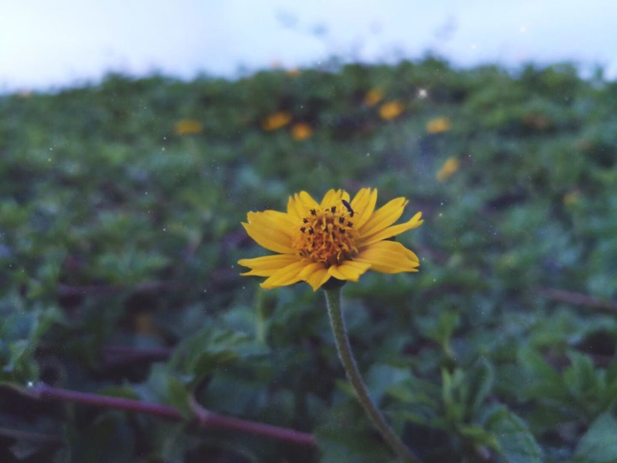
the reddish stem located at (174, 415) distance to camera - 12.7 cm
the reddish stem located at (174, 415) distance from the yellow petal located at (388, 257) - 4.7 cm
